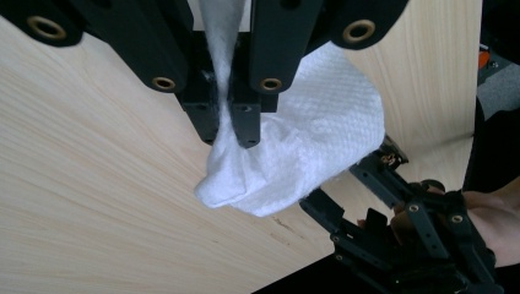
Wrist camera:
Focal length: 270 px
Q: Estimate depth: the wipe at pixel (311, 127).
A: It's roughly 10.7 cm from the lens.
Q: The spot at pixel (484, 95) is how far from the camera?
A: Roughly 132.5 cm from the viewpoint.
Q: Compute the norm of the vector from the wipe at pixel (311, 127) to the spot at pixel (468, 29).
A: The distance is about 20.5 cm.
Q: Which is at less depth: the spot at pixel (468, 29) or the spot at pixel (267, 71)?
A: I'd say the spot at pixel (267, 71).
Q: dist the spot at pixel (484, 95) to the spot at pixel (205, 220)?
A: Around 160.0 cm.
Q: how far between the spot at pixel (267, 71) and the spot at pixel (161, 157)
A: Roughly 18.7 cm.
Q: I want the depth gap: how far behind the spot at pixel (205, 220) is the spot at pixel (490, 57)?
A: Roughly 78.9 cm farther from the camera.
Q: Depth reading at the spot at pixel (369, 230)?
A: Depth: 21.9 cm.
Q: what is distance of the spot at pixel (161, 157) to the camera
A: The camera is 22.8 cm from the spot at pixel (161, 157).
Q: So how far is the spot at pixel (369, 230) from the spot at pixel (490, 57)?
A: About 131.2 cm, straight-line.
